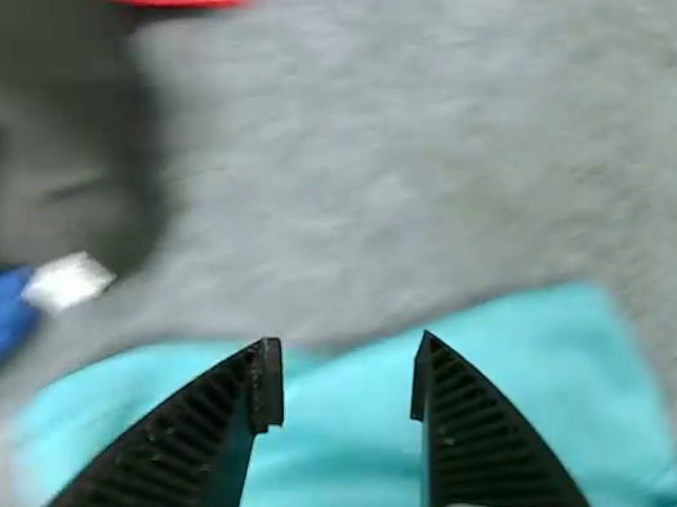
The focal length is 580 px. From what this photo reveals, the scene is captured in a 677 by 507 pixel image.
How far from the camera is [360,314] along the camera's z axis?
226mm

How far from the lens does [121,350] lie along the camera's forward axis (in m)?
0.217

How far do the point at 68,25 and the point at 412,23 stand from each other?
11.7cm

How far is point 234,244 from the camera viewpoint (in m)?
0.217

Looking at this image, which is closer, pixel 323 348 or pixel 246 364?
pixel 246 364

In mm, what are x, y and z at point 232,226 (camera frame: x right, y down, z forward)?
(-39, -10, 216)

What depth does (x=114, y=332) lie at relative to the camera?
215 mm

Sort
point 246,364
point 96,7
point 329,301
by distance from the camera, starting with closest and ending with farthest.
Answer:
1. point 246,364
2. point 96,7
3. point 329,301

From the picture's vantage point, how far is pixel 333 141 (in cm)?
21.6

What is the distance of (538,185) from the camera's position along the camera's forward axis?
22.9cm

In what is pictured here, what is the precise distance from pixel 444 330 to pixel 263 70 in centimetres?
12.0

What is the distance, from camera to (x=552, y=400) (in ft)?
0.787

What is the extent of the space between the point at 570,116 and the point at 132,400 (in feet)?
0.649

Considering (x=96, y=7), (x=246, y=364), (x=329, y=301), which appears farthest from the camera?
(x=329, y=301)

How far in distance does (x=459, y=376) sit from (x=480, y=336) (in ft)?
0.403

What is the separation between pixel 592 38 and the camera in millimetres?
224

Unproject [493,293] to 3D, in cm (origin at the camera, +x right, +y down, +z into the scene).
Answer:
(6.0, 1.6, 23.2)

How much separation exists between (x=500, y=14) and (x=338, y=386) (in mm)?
151

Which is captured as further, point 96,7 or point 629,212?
point 629,212

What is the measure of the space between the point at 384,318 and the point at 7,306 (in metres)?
0.136

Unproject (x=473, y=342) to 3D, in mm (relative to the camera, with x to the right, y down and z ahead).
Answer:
(53, 35, 233)

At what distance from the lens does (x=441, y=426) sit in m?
0.100

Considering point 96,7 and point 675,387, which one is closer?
point 96,7
